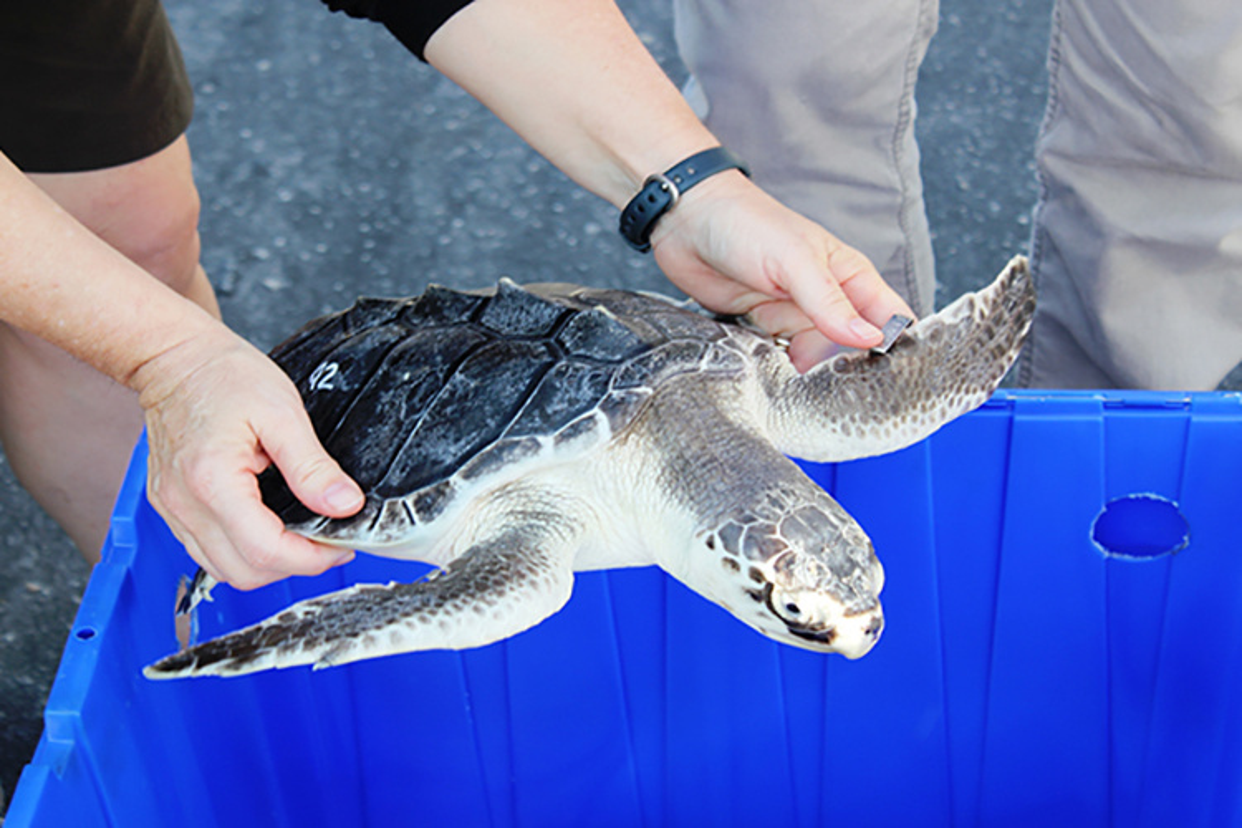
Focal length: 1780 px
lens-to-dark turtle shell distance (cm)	84
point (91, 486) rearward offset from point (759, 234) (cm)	18
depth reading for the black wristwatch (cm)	91
